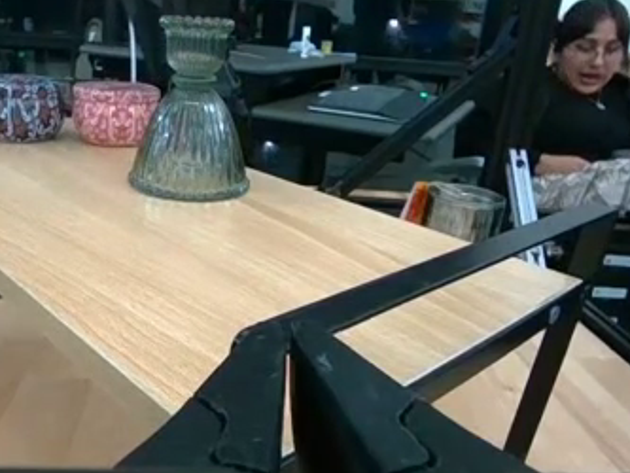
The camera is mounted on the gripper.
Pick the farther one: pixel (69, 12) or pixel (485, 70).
Pixel (69, 12) lies farther out.
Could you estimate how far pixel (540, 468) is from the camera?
That's 0.39 meters.
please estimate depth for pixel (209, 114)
0.32 meters, roughly.
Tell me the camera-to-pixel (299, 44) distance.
I'd say 1.59 meters.
